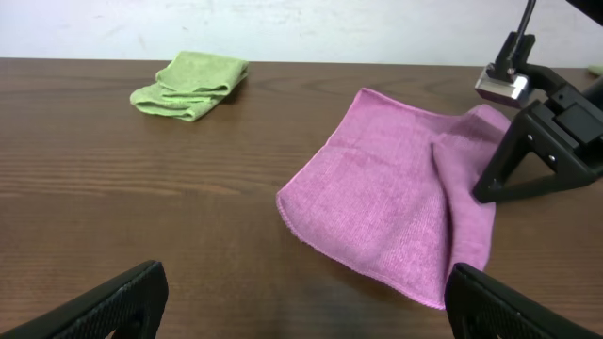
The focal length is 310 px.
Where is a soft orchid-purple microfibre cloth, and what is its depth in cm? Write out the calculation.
Location: (378, 203)
Edges: (328, 141), (492, 223)
Span in pixels = √((492 − 328)² + (223 − 141)²) = 183 px
Real span ≈ 20.3 cm
Distance = focal length × real span / span in pixels = 310 × 20.3 / 183 = 34.4 cm
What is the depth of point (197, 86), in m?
0.440
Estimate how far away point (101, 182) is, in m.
0.328
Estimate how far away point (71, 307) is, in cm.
6.4
